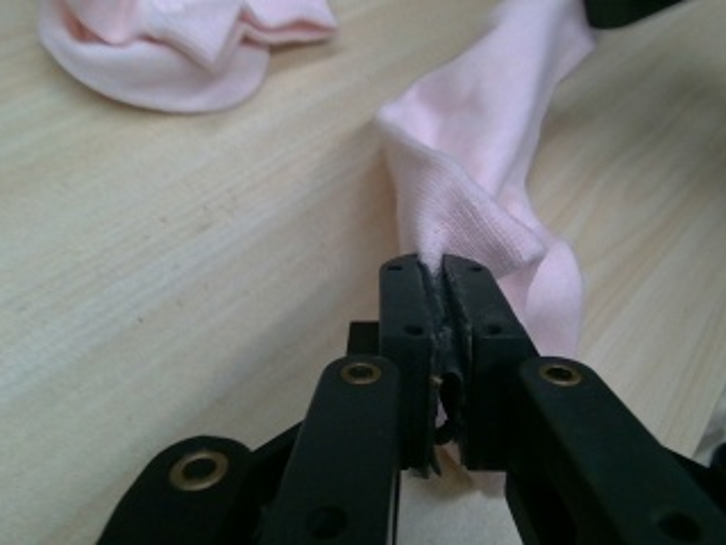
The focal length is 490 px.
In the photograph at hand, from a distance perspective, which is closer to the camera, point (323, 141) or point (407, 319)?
point (407, 319)

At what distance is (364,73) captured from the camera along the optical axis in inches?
7.11

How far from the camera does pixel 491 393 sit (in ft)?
0.25

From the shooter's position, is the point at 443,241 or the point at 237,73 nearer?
the point at 443,241

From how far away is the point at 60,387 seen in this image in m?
0.11

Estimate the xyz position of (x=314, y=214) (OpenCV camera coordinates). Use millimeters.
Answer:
(-14, -17, 149)

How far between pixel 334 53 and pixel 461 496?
15.3 centimetres

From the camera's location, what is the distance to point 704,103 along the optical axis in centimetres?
23.3

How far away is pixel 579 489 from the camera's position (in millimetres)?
53

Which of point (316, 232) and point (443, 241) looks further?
point (316, 232)

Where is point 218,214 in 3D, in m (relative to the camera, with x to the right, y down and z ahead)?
(-0.041, -0.016, 0.142)

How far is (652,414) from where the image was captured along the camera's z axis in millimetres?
148

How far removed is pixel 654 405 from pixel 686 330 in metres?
0.04

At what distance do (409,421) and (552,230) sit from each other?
0.384 feet

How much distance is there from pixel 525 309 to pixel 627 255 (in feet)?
0.27

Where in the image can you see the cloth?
(475,171)

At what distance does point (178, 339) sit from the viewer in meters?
0.12

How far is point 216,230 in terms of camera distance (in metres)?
0.14
